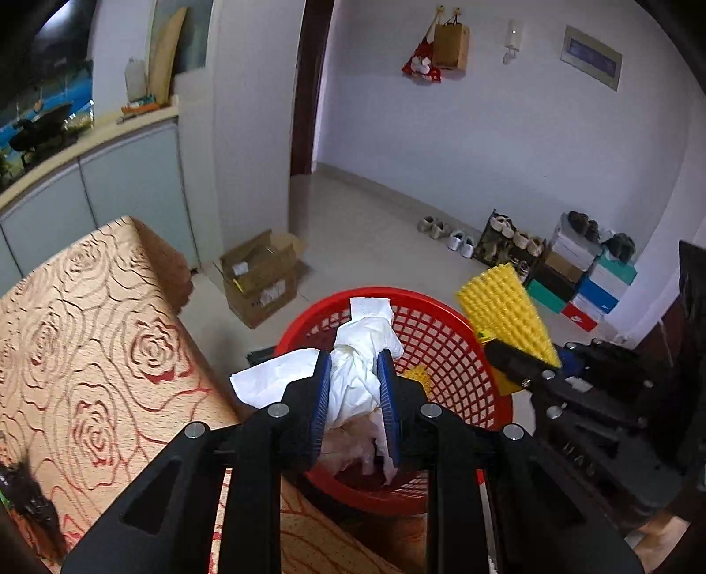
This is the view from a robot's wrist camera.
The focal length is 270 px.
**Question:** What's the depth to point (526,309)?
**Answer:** Approximately 13.6 centimeters.

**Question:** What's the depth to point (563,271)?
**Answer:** Approximately 125.3 centimeters.

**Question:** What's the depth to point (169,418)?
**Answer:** Approximately 14.2 centimeters.

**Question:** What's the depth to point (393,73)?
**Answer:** Approximately 138.8 centimeters.

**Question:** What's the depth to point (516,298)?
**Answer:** Approximately 14.1 centimeters.

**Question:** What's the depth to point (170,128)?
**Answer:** Approximately 65.9 centimeters.

